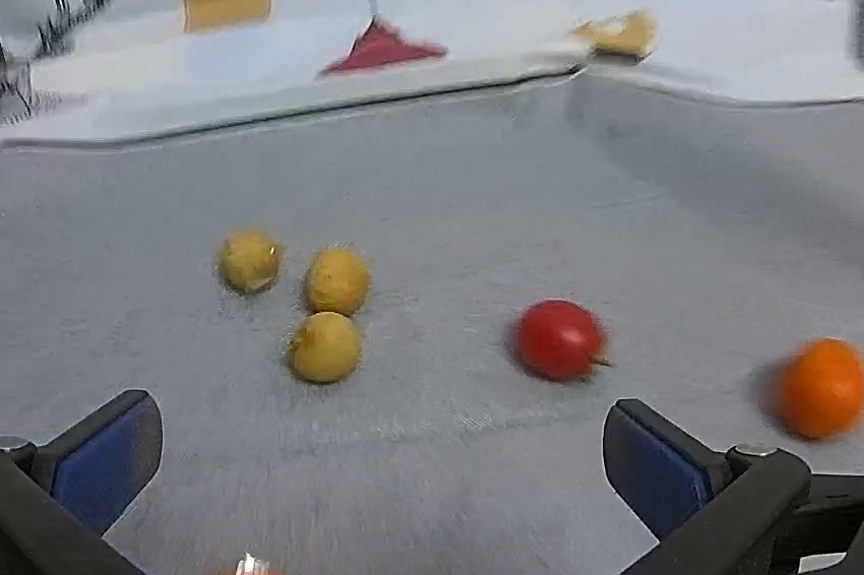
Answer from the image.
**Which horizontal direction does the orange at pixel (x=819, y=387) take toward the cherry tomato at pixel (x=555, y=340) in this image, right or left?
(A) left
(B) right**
A

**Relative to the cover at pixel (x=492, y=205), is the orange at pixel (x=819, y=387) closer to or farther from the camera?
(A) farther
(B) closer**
B

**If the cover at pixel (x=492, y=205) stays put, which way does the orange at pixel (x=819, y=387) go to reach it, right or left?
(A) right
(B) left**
B

